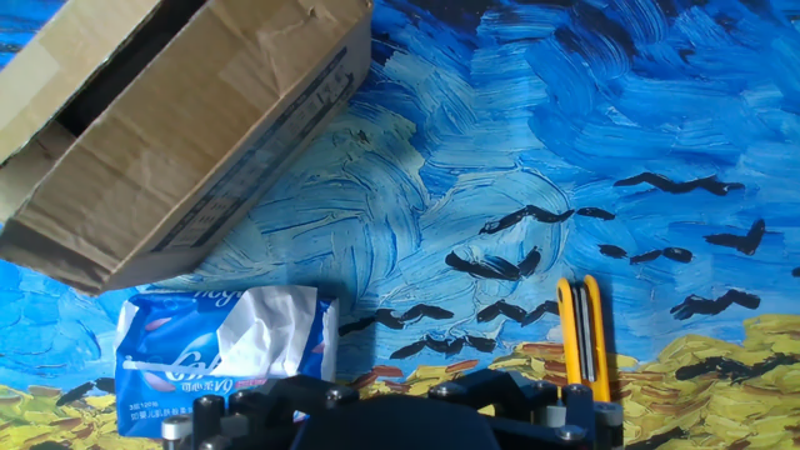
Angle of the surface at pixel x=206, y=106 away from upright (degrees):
52°
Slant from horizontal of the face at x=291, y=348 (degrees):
19°
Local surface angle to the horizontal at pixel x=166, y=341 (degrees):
20°
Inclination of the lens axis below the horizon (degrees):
89°
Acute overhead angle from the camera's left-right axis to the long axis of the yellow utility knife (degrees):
84°
